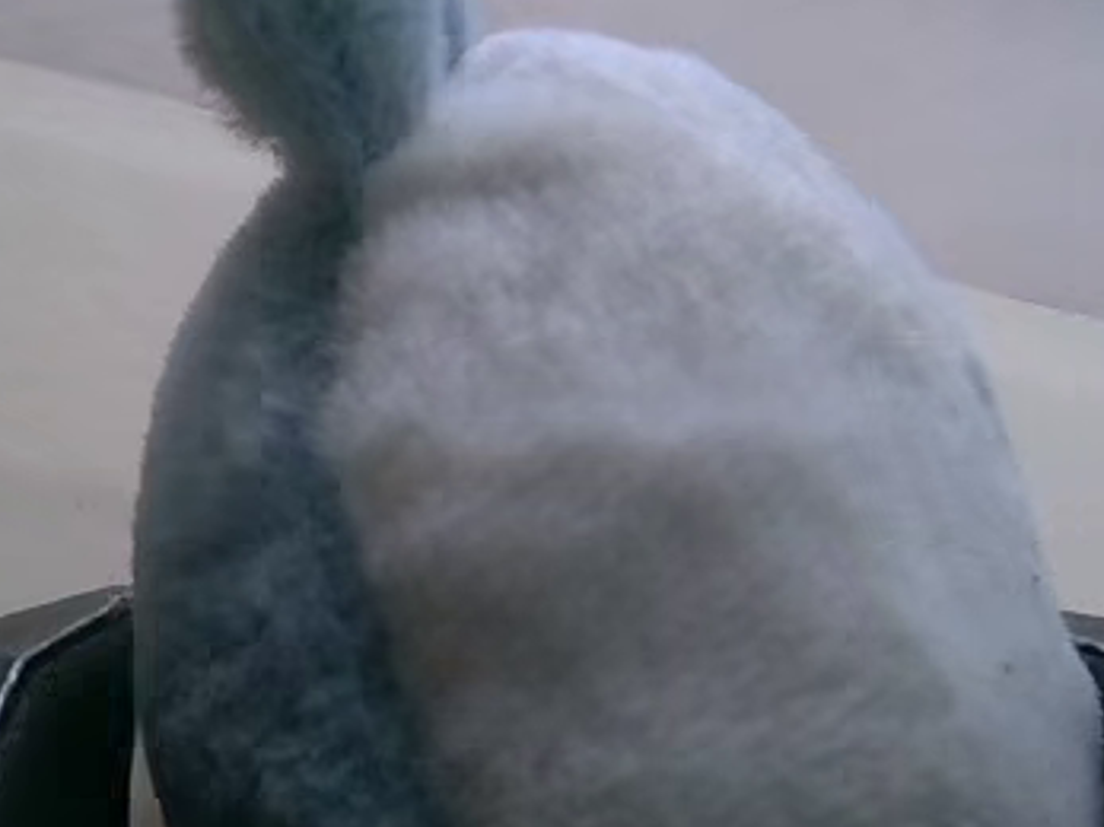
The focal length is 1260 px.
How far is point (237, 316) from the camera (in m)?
0.082
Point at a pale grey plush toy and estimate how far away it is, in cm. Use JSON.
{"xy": [625, 621], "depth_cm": 6.8}
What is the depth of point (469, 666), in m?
0.070
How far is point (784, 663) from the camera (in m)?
0.067
